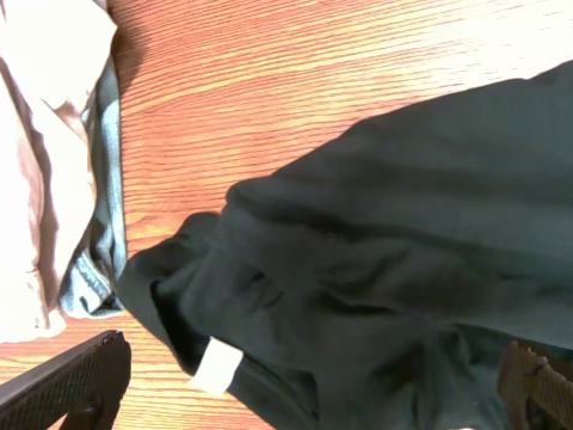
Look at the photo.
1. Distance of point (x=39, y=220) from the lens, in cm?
Around 26.2 cm.
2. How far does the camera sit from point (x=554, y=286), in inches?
Around 8.4 in.
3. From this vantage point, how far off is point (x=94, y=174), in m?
0.307 m or so.
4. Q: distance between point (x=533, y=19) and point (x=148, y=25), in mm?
They're about 265 mm apart.
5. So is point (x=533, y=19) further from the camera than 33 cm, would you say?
no
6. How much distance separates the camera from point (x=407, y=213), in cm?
The depth is 23.9 cm.
